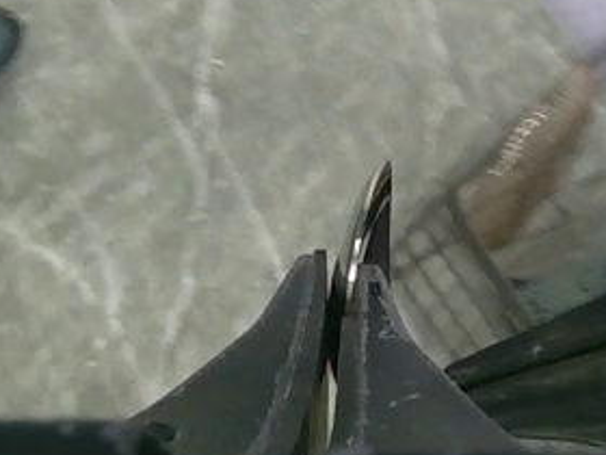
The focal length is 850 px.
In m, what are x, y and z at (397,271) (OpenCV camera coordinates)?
(0.063, 0.029, 0.561)

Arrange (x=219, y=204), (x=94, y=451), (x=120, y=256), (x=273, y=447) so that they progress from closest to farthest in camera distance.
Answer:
(x=94, y=451) → (x=273, y=447) → (x=120, y=256) → (x=219, y=204)

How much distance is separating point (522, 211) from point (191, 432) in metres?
0.529

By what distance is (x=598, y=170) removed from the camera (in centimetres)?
70.8

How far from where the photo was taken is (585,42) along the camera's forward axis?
775 millimetres

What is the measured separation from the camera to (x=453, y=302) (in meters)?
0.576

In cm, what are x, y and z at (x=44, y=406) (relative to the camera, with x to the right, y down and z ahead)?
(-12.3, 8.5, 42.3)

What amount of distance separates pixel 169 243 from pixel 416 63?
0.262 m

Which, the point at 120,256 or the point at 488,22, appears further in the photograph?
the point at 488,22

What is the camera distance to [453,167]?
62.3 centimetres

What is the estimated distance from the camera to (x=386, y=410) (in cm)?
8.4

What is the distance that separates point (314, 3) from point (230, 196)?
6.95 inches

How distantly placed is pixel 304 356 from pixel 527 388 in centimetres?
8.5

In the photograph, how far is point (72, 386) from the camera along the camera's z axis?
432 millimetres

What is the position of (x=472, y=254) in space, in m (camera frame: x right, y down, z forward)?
(0.121, 0.019, 0.599)

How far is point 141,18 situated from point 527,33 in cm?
36.4

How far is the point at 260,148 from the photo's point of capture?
0.539 m

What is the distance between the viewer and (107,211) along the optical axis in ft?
1.551

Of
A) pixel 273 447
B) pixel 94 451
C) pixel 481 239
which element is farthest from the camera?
pixel 481 239

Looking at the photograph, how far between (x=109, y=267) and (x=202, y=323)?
6.0 cm

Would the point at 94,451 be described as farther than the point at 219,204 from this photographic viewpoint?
No

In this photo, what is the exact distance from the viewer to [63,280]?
1.470 feet

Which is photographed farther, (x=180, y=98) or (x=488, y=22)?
(x=488, y=22)
